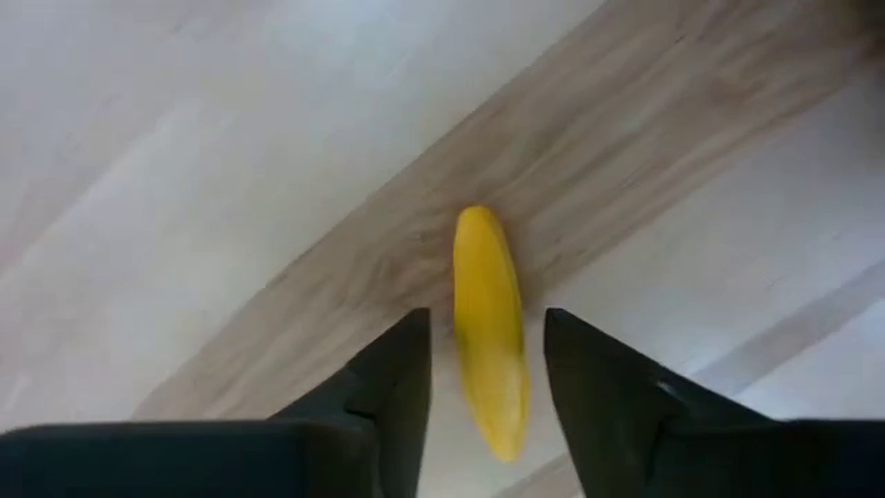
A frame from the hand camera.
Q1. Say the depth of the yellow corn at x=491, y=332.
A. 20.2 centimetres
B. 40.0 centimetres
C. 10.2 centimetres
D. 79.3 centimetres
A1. C

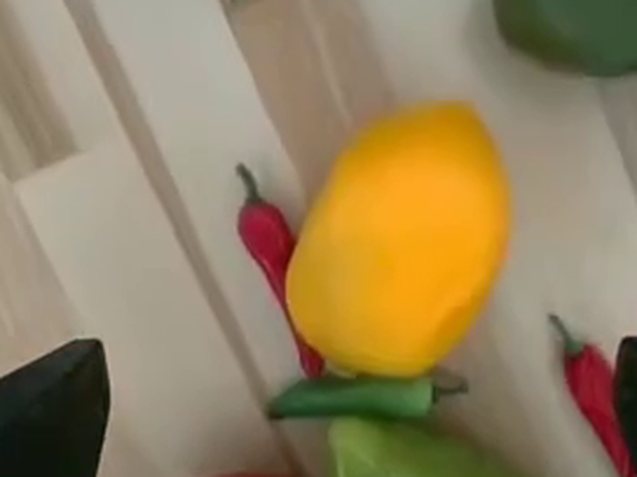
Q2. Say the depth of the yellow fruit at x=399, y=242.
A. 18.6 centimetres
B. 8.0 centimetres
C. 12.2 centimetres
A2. A

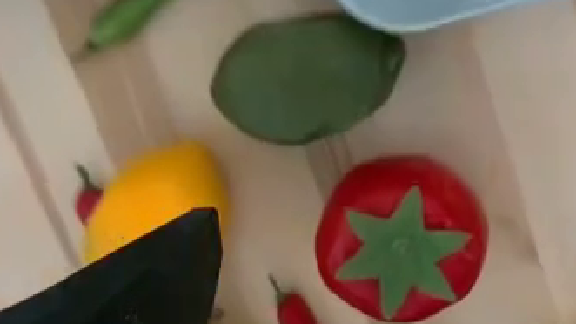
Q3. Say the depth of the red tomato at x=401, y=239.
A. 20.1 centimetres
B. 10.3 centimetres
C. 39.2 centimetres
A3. A

